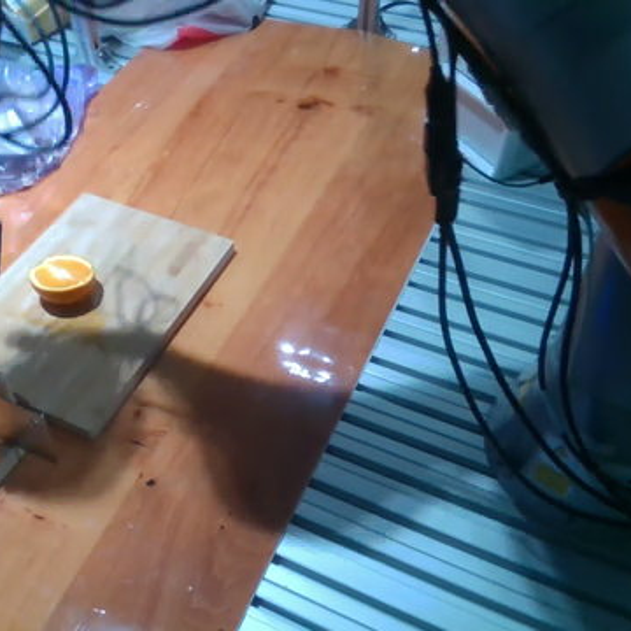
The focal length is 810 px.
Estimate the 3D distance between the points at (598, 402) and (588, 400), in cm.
0.9
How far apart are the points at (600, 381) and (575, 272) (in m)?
0.10
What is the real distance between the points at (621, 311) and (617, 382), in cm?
5.9
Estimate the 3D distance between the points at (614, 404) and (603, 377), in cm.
2.3
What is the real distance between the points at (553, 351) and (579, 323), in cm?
3.6
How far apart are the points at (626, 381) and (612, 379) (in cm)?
1.0
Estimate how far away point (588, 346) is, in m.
0.68
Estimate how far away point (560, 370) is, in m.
0.70
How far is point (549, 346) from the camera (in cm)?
71.2
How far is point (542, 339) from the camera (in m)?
0.73
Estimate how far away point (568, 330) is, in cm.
69.2
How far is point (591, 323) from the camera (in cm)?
67.6
